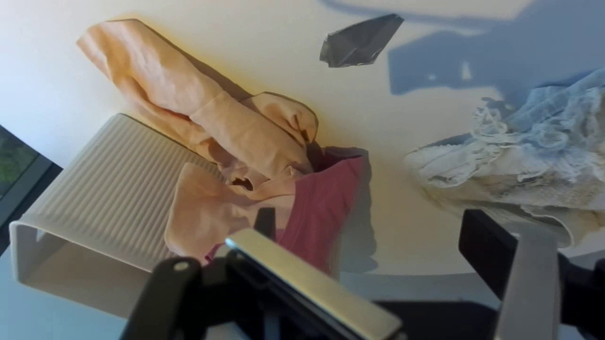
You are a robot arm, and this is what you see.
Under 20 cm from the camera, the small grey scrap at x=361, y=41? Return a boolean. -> False
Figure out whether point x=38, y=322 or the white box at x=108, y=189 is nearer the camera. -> white box at x=108, y=189
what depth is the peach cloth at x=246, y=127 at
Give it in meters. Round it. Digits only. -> 0.33
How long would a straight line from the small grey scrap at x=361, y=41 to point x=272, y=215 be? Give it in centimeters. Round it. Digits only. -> 20
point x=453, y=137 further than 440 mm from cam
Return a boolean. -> False
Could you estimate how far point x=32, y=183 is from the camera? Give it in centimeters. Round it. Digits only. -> 127
